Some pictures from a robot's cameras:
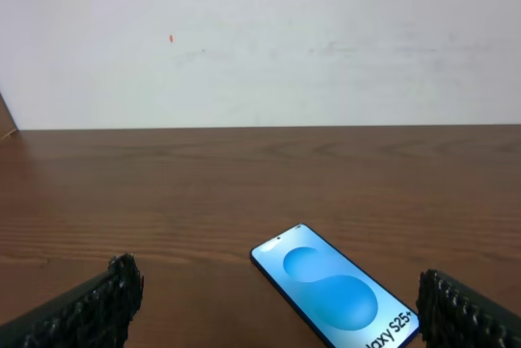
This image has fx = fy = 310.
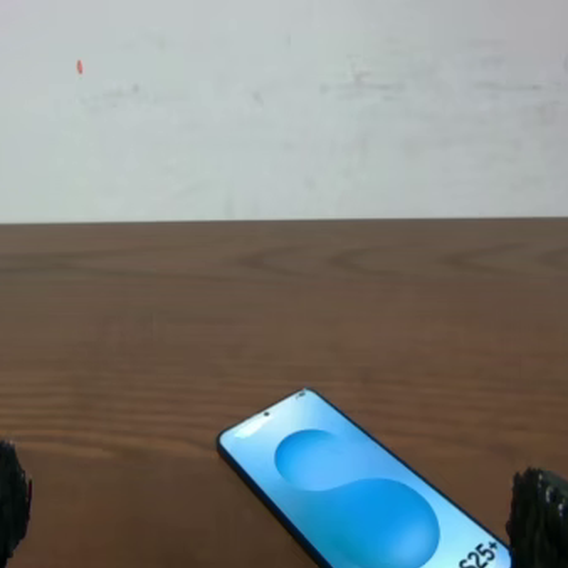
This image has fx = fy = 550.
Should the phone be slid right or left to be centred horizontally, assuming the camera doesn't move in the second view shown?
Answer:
left
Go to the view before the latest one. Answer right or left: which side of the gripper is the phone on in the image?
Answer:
right
